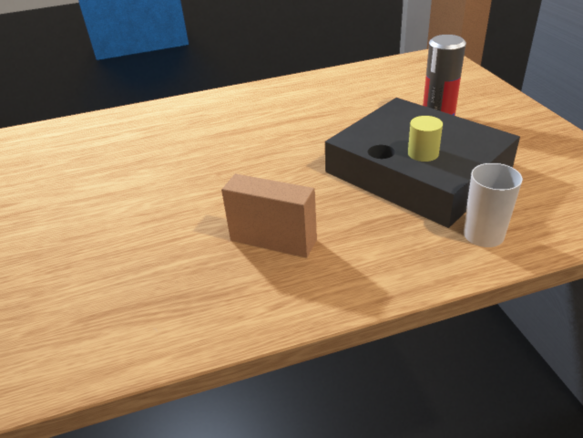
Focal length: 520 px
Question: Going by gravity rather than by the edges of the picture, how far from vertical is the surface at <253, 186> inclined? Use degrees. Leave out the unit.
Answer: 90

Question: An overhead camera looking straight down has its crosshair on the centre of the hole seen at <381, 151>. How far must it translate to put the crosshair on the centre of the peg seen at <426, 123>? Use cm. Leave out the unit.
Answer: 5

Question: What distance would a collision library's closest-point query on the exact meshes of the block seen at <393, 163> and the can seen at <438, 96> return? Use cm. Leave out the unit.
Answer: 3

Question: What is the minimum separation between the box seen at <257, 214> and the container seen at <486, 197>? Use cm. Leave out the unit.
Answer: 18

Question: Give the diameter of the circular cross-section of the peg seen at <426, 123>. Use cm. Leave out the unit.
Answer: 4

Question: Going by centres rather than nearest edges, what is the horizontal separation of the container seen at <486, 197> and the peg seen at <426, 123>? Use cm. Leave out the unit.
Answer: 12

